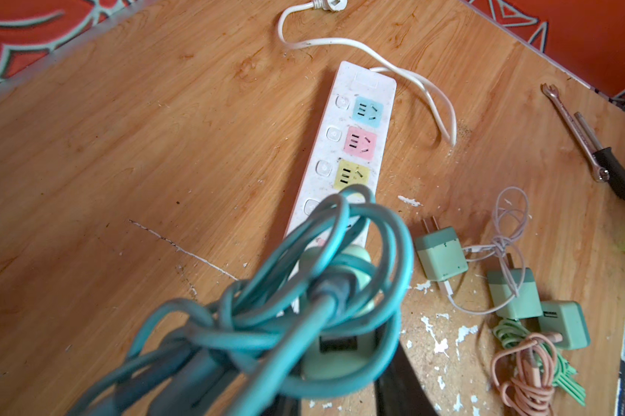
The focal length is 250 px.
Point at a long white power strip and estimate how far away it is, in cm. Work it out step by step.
Position in the image: (346, 153)
Edges: (313, 146), (380, 167)
Span in pixels = sqrt((380 - 313)^2 + (167 - 146)^2) = 70 px
True span ≈ 7.7 cm
Distance from the camera = focal length * true span / span in pixels = 250 * 7.7 / 70 = 27.5 cm
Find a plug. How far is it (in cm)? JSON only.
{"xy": [438, 247], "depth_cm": 26.7}
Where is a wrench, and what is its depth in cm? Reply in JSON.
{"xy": [600, 174], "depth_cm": 37.5}
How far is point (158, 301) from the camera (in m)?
0.227
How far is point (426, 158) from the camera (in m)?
0.331
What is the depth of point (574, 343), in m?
0.250
